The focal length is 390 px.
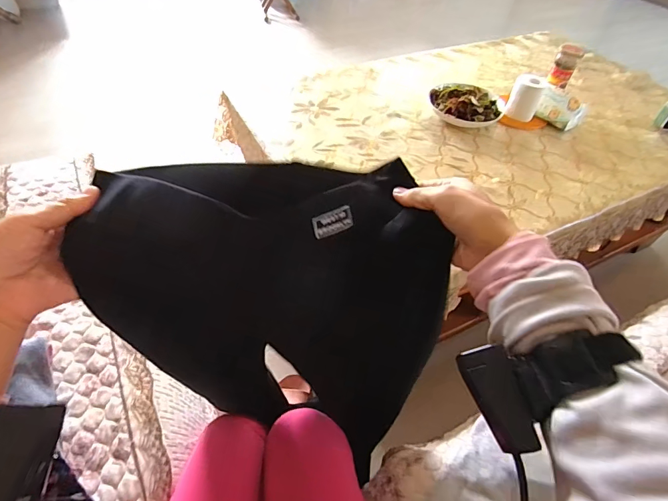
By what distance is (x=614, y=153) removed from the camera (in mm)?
998

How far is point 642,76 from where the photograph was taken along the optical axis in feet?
4.11

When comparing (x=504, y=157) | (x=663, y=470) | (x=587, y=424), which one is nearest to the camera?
(x=663, y=470)

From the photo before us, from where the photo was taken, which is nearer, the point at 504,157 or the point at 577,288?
the point at 577,288

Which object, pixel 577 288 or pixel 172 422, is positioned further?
pixel 172 422

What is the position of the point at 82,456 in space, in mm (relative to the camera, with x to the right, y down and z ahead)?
(-328, 269, 512)

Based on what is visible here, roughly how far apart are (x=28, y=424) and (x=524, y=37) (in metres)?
1.82

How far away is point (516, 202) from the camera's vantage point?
848 millimetres

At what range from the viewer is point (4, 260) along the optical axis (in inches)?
10.57

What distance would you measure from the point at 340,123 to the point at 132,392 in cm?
75.0

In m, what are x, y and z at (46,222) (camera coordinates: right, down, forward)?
(-0.211, -0.020, 0.288)

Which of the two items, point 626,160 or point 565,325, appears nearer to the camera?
point 565,325

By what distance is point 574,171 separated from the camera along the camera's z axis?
0.92 m

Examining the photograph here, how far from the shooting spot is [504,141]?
101.0cm

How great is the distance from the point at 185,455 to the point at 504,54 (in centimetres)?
152.1

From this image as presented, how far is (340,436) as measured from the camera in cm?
55.4

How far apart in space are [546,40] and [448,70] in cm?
53.3

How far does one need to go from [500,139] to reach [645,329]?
540 mm

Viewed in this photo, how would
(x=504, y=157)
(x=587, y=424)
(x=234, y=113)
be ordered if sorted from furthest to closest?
(x=234, y=113) → (x=504, y=157) → (x=587, y=424)

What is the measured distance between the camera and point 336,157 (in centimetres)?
91.0

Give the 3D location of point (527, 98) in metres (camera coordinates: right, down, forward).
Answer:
(0.502, -0.394, 1.016)

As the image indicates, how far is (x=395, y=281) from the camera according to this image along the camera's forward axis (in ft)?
1.92

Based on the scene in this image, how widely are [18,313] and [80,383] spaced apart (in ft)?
1.20
